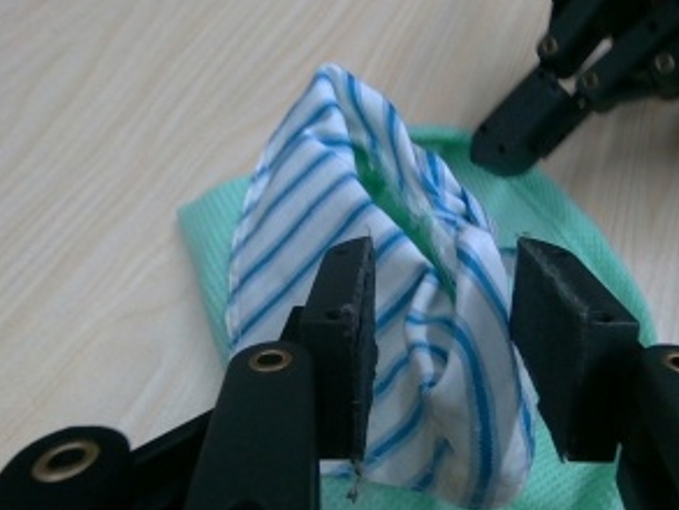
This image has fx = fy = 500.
(1) Next: depth of the surface at (x=17, y=430) minus depth of the surface at (x=385, y=448). Answer in cm. No need to be exact. Don't use digits.
Solution: five centimetres
(2) Please report the distance between the lens and the surface at (x=93, y=358). Answer in cm. No need to be exact. Don't use digits.
Solution: nineteen centimetres
(3) nearer the camera? the surface at (x=402, y=476) or the surface at (x=75, y=147)
Solution: the surface at (x=402, y=476)
(4) Between the surface at (x=436, y=348) and the surface at (x=130, y=430), which is at greater depth?
Solution: the surface at (x=130, y=430)
(5) How far is the surface at (x=130, y=430) to the surface at (x=17, y=430) in cm? No need to be exact. Don't use digits.
Solution: four centimetres
